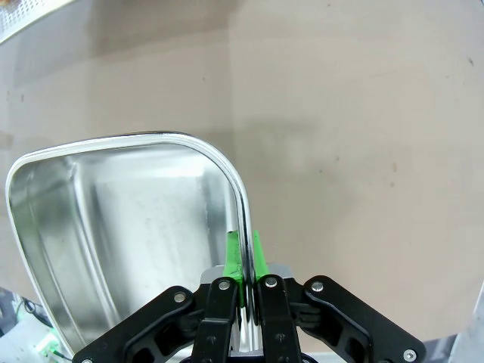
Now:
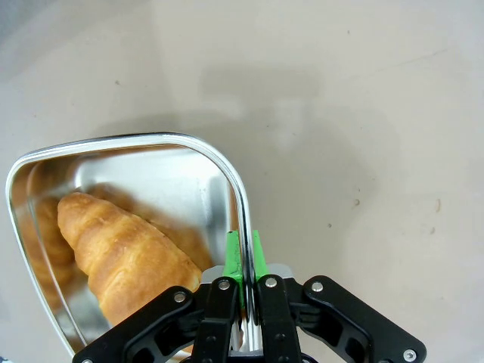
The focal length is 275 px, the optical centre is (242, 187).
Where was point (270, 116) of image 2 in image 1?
[288, 104]
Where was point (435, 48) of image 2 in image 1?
[389, 69]
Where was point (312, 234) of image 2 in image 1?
[310, 175]
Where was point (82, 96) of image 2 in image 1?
[180, 83]
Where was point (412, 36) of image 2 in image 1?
[373, 63]
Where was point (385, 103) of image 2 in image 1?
[354, 101]
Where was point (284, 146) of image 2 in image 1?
[295, 121]
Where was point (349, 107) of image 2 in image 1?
[332, 102]
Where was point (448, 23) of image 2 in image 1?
[401, 53]
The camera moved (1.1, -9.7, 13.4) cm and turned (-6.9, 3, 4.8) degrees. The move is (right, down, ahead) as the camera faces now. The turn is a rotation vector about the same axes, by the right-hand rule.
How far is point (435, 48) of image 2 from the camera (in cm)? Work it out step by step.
In image 1: (389, 69)
Lens distortion: too large to triangulate
Depth by eye ≈ 15.9 cm
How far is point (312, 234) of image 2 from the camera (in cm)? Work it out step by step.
In image 1: (310, 175)
Lens distortion: small
Corrected for the turn = (310, 175) rotated by (6.9, -3, -4.8) degrees = (293, 137)
Parallax in y = 137 - 234 = -97 px
Pixels from centre = 137 - 187 = -50 px
Depth = (focal length × move down - pixels from centre × move ahead) / parallax = (275 × (-9.7) - (-50) × 13.4) / (-97) = (-2667.5 - (-670)) / (-97) = -1997.5 / (-97) = 20.6 cm
